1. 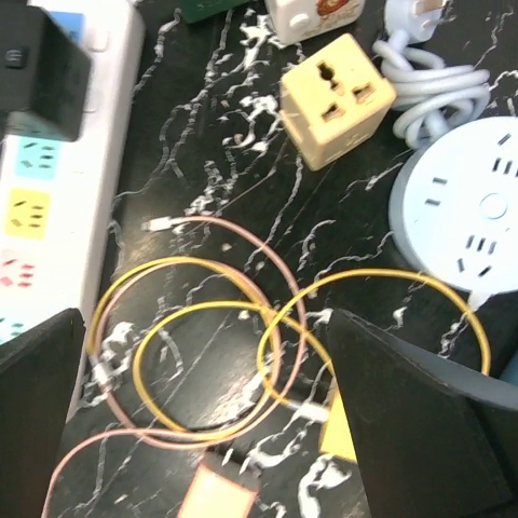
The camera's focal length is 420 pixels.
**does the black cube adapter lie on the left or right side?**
left

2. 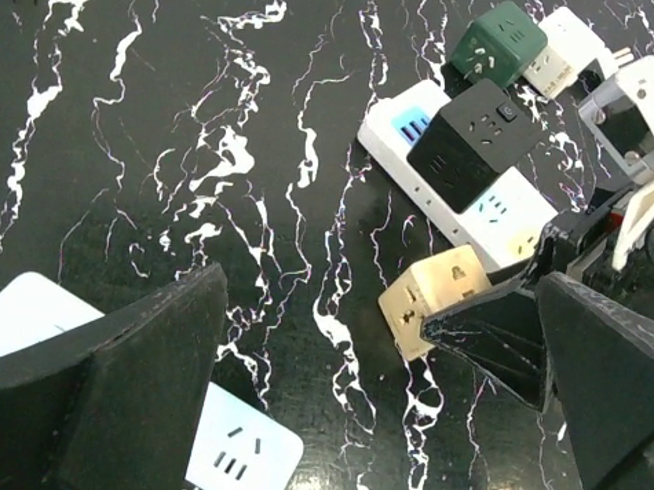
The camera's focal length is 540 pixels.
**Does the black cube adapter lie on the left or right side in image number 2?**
right

